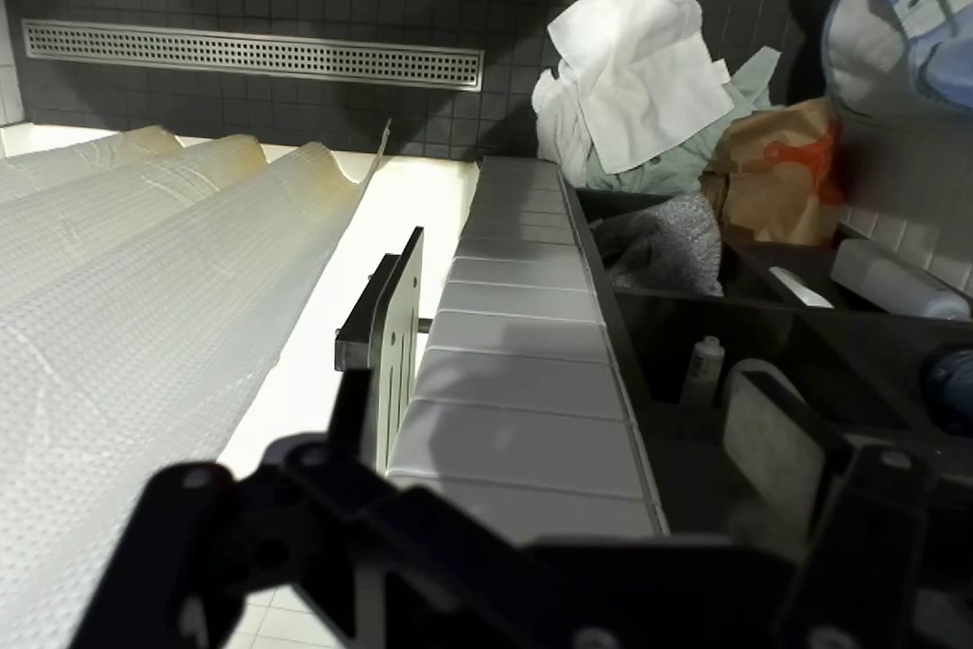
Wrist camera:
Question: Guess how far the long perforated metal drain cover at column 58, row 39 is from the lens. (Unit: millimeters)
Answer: Its depth is about 1348 millimeters.

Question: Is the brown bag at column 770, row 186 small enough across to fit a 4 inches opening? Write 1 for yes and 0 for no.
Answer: 0

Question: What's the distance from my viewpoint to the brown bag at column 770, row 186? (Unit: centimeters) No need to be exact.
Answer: Around 98 centimeters.

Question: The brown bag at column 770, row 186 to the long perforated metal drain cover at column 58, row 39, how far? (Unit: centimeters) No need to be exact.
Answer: It comes to 137 centimeters.

